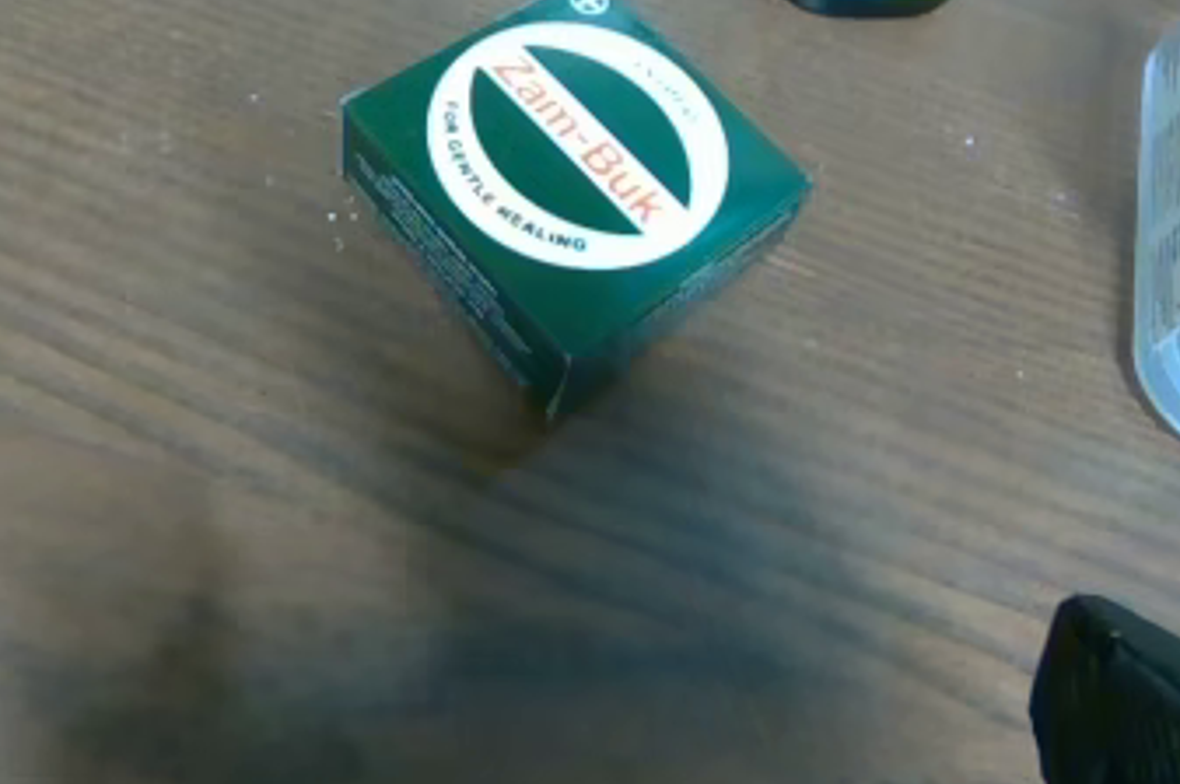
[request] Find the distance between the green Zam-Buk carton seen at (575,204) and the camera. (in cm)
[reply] 20.2
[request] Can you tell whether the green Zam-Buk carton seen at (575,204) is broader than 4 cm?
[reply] Yes
